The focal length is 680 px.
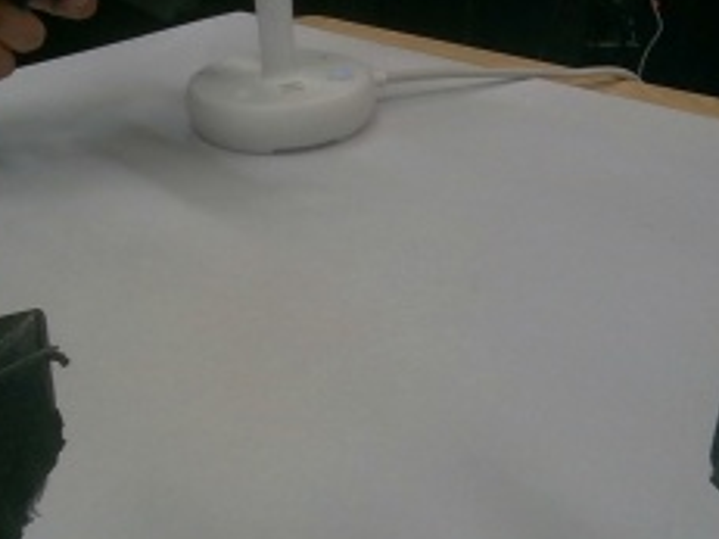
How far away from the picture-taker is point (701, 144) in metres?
0.391

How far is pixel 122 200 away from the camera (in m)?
0.345

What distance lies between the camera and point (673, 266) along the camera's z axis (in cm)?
28.8

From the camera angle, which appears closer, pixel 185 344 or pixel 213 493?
pixel 213 493

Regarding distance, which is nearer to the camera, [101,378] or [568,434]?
[568,434]

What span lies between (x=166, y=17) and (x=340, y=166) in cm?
12.0

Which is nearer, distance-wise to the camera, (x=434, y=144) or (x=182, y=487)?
(x=182, y=487)

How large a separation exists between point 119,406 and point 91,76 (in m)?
0.387

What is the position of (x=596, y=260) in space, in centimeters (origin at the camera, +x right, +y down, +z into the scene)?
(9.9, -0.4, 29.3)

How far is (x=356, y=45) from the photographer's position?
0.581m

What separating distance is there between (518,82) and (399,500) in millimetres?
370

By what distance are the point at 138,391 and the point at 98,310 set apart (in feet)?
0.184

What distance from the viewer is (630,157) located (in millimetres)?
378

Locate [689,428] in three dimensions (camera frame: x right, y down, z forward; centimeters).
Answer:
(10.0, 4.9, 21.1)

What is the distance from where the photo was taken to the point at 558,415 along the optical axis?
0.216 metres

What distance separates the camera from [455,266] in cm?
28.9

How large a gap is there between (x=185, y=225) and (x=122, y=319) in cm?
7.4

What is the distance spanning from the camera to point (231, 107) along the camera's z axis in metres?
0.378

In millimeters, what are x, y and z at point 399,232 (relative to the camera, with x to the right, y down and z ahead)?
(18, -17, 313)

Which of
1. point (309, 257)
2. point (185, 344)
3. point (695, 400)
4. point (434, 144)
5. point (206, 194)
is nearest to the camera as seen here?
point (695, 400)

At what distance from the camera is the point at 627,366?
23.6cm

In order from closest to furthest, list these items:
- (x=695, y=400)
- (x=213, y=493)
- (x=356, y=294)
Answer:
(x=213, y=493) → (x=695, y=400) → (x=356, y=294)

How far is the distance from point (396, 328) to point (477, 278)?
0.157 feet
